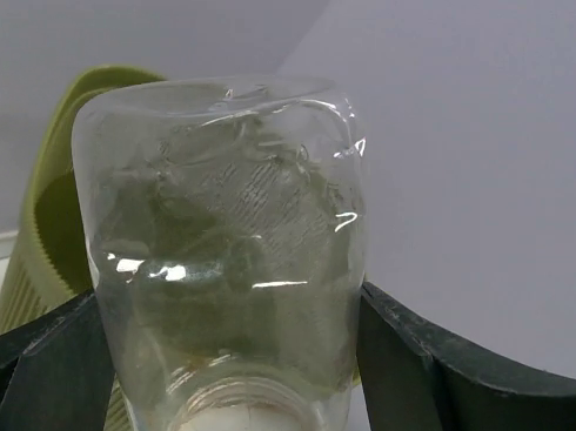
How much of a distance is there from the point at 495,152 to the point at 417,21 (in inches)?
6.50

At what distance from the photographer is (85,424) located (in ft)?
0.351

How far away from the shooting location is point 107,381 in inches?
4.92

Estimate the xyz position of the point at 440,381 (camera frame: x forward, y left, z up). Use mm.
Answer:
(82, -27, -29)

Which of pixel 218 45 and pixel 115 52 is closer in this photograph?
pixel 115 52

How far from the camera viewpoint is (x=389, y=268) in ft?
1.887

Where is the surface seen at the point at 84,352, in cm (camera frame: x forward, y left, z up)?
(10.7, 5.0, -3.3)

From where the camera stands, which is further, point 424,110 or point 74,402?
point 424,110

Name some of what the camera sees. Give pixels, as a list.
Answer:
- capless clear bottle [225,258]

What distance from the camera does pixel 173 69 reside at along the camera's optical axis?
49.7 centimetres

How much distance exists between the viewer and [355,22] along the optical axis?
55.8 centimetres

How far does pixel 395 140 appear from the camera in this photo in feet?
1.806

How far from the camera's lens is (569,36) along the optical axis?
45.1 centimetres

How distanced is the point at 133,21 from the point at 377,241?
1.194 ft

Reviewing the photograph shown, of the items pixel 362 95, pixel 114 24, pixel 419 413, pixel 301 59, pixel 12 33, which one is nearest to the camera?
pixel 419 413

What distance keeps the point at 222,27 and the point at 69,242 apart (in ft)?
0.903

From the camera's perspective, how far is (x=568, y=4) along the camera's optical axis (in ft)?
1.472

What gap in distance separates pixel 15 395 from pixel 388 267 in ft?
1.739
